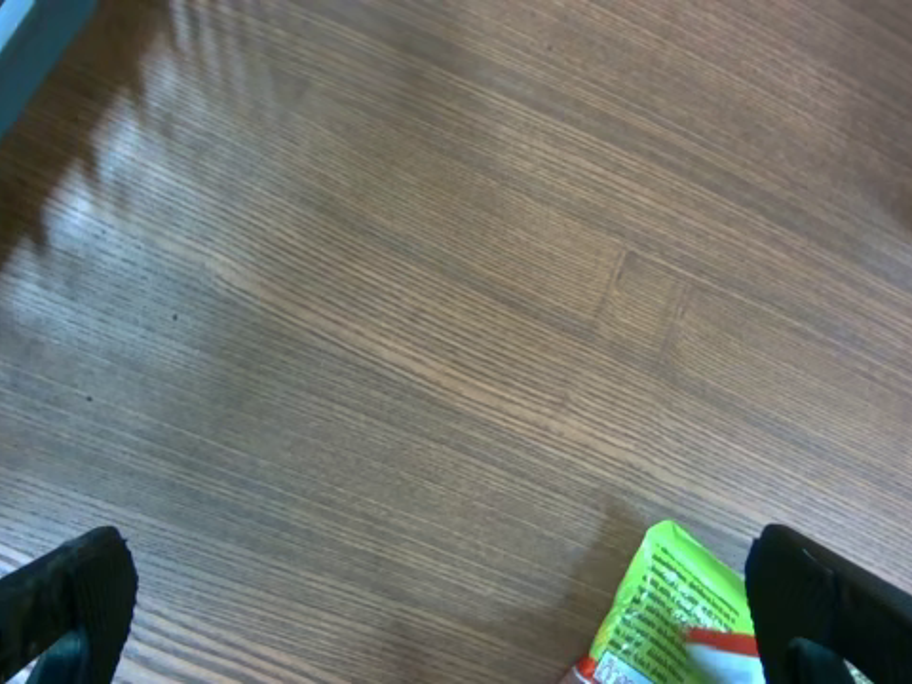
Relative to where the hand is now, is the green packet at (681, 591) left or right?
right
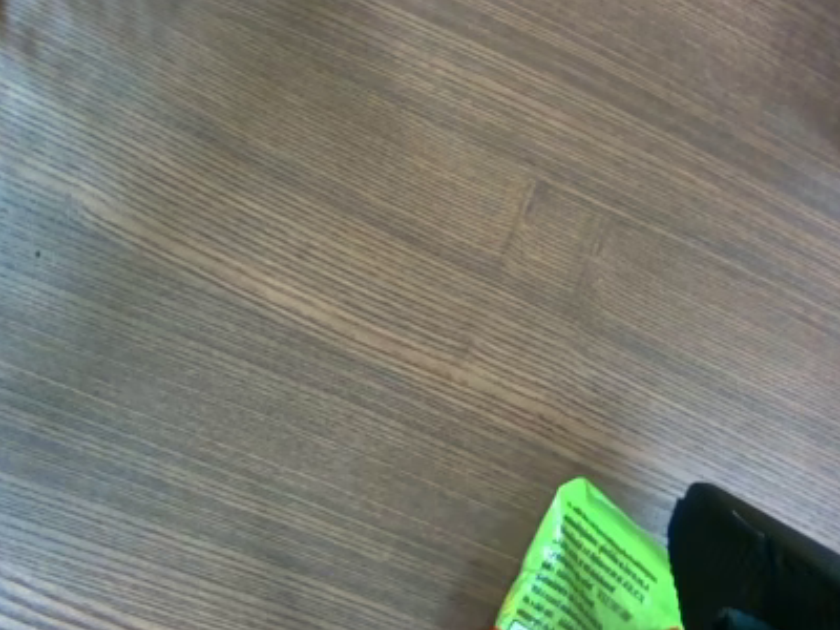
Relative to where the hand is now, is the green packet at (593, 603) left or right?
right
